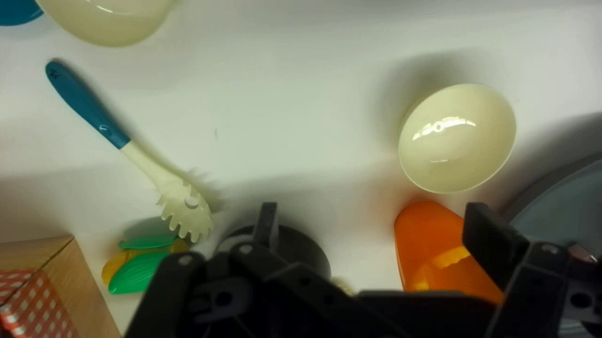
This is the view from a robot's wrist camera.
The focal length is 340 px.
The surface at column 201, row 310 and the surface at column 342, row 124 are 19.2 cm apart.
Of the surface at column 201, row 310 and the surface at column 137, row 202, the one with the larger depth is the surface at column 137, row 202.
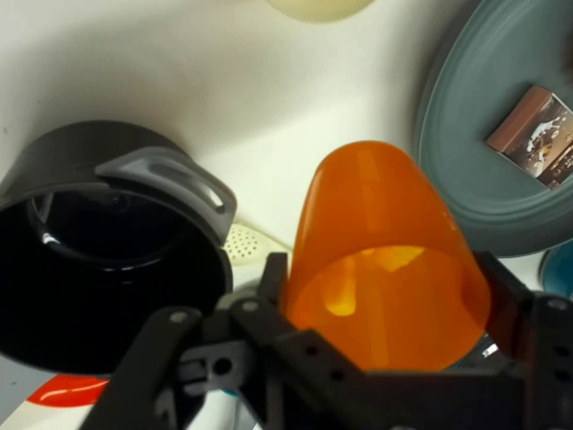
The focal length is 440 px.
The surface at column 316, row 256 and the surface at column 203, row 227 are 6.1 cm apart.
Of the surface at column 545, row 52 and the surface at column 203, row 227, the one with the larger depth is the surface at column 545, row 52.
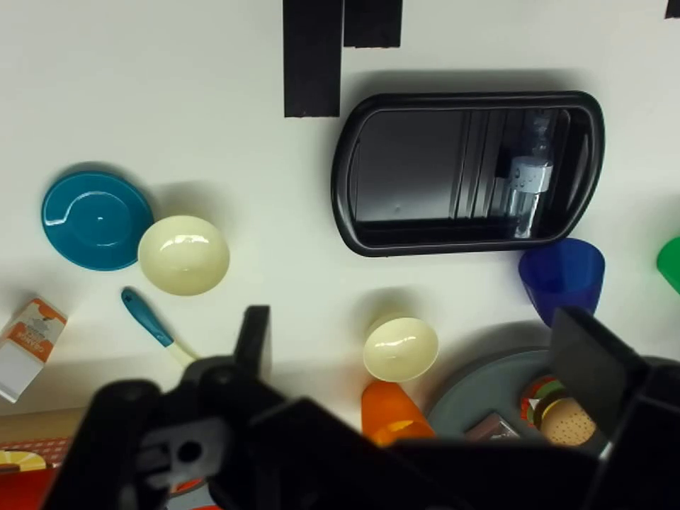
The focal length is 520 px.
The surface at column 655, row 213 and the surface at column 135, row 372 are 58.4 cm apart.
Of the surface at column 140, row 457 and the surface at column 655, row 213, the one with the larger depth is the surface at column 655, row 213.
